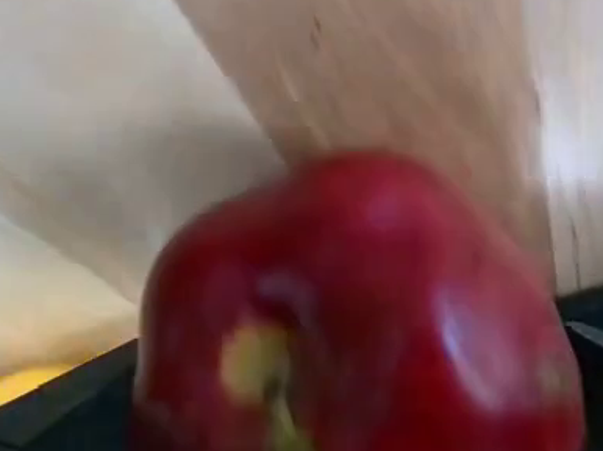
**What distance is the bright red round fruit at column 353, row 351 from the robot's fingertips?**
Something like 4.3 centimetres.

